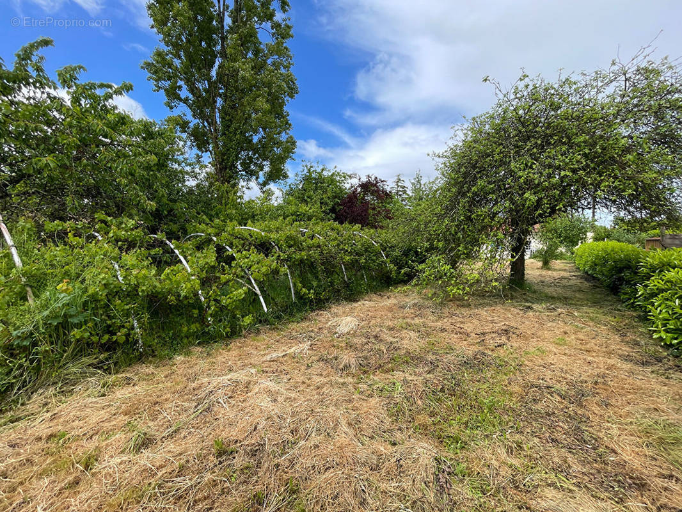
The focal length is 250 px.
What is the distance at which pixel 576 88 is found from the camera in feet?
14.0

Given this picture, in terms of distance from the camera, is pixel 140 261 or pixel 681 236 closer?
pixel 140 261

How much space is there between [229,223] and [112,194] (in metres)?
2.11

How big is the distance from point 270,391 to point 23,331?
7.04 feet

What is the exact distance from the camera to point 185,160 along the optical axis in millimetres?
6660

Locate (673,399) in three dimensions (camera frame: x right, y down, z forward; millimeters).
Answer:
(2785, 1203, 2113)

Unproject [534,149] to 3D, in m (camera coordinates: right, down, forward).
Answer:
(3.30, -1.82, 4.30)

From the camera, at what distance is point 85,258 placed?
283 cm

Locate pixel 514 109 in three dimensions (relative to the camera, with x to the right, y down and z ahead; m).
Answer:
(3.11, -2.63, 4.51)

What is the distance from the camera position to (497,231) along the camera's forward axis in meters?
4.59

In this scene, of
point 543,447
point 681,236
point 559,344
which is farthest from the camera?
point 681,236

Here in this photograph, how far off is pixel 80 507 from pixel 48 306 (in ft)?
6.13

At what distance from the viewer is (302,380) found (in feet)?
8.16

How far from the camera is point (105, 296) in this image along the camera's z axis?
101 inches

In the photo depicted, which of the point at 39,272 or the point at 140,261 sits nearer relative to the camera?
the point at 39,272

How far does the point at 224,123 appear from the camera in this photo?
34.2 feet

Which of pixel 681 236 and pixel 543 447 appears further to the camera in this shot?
pixel 681 236

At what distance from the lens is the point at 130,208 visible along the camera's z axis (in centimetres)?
470

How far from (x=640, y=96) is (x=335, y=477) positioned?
6492 millimetres

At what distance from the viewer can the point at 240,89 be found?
1018 centimetres

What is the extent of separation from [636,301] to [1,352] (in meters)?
7.76

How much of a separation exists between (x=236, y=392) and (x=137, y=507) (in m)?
0.97

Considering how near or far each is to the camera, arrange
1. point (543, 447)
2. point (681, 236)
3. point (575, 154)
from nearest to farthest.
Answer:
point (543, 447) < point (575, 154) < point (681, 236)
